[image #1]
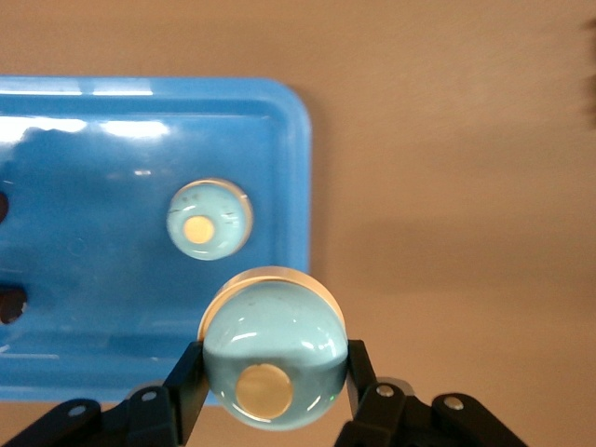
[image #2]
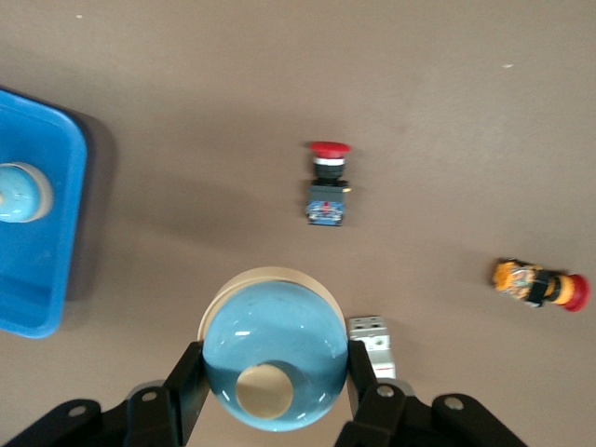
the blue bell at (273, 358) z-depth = 0.125 metres
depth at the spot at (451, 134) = 0.345 metres
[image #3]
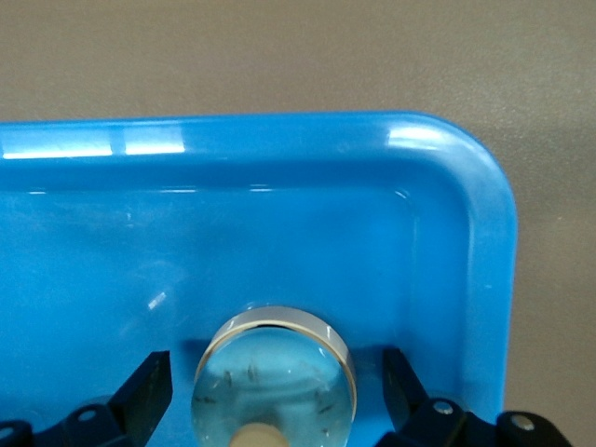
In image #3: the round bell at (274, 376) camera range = 0.115 metres
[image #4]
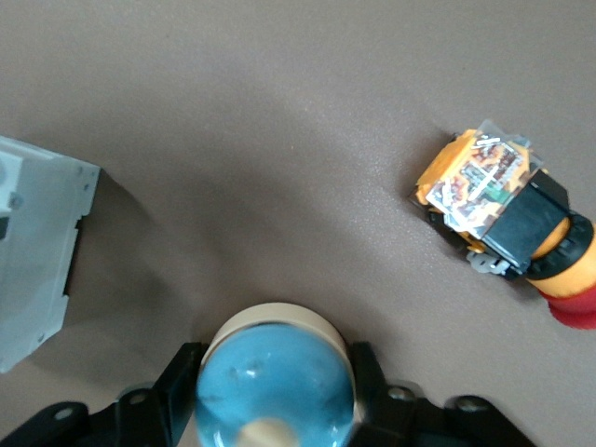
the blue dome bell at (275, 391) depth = 0.114 metres
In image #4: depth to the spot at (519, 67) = 0.136 metres
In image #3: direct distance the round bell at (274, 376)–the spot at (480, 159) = 0.091 metres
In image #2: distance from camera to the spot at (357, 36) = 0.329 metres
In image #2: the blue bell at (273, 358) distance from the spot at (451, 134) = 0.301 metres
